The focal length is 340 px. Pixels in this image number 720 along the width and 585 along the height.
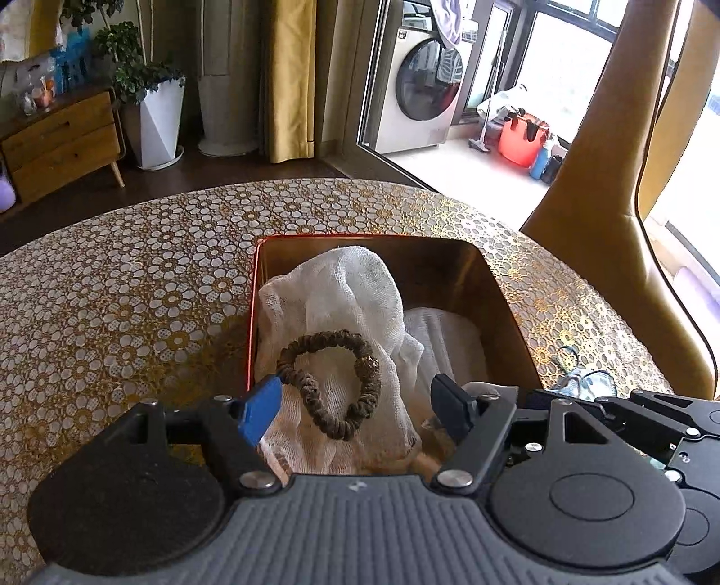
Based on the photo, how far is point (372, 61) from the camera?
106.9 centimetres

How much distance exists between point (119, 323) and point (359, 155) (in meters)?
1.258

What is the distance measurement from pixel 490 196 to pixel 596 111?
3.786ft

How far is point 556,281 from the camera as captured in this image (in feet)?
1.148

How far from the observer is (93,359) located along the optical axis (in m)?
0.213

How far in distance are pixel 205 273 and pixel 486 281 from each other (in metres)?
0.243

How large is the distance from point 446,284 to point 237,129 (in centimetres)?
135.1

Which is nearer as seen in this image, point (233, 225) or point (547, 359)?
point (547, 359)

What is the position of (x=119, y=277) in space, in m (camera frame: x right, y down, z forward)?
(-0.232, -0.021, 0.270)

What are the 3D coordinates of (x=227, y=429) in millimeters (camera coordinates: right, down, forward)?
(-35, 35, 81)

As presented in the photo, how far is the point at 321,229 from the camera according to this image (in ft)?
1.139

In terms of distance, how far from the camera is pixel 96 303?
247mm

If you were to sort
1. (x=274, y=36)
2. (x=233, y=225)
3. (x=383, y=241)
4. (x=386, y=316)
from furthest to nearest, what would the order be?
(x=274, y=36) > (x=233, y=225) > (x=383, y=241) > (x=386, y=316)

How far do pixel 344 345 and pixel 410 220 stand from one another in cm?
22.2

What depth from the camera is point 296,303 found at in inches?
8.49

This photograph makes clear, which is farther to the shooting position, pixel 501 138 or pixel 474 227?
pixel 501 138

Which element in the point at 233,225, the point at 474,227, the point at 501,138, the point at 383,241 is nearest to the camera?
the point at 383,241

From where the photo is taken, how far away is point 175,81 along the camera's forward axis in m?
0.991

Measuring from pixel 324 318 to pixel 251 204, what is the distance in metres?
0.218

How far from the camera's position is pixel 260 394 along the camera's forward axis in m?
0.123

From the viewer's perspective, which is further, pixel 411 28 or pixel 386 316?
pixel 411 28

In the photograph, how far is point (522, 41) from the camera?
159.1 centimetres

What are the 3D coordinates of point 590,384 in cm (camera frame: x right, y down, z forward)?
(21.7, 7.9, 25.0)
